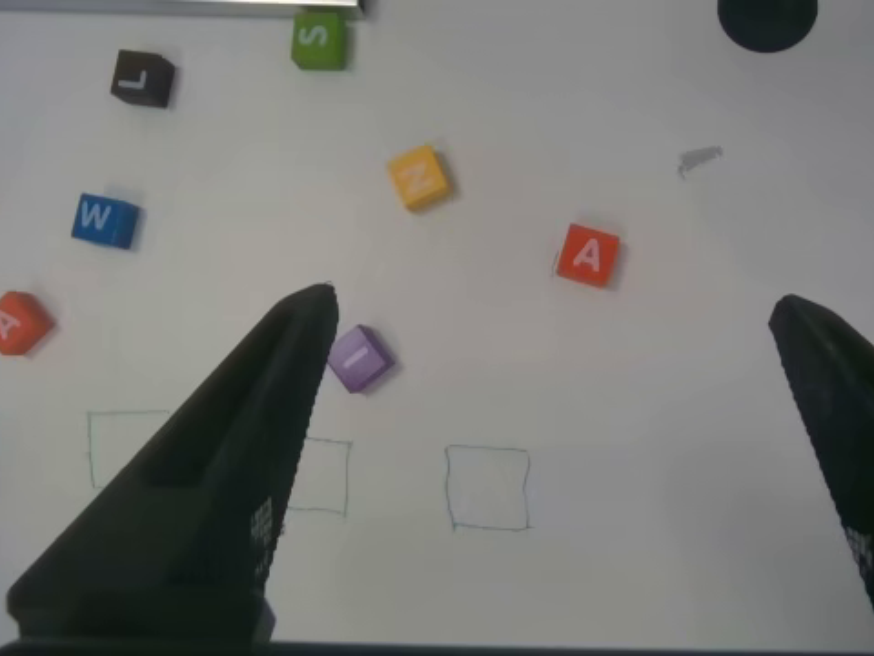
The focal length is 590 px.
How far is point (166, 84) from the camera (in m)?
0.382
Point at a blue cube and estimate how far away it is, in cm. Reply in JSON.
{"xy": [104, 217], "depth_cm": 36.9}
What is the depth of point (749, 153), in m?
0.354
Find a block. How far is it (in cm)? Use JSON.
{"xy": [15, 325], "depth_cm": 36.8}
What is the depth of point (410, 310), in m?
0.364
